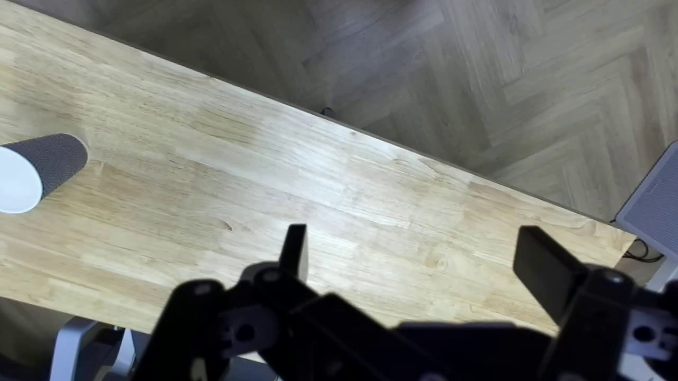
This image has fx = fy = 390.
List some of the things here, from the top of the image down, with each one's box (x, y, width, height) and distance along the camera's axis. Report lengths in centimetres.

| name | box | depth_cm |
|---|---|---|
| dark gray paper cup | [0, 133, 88, 80] | 48.3 |
| gray chair | [0, 317, 148, 64] | 119.5 |

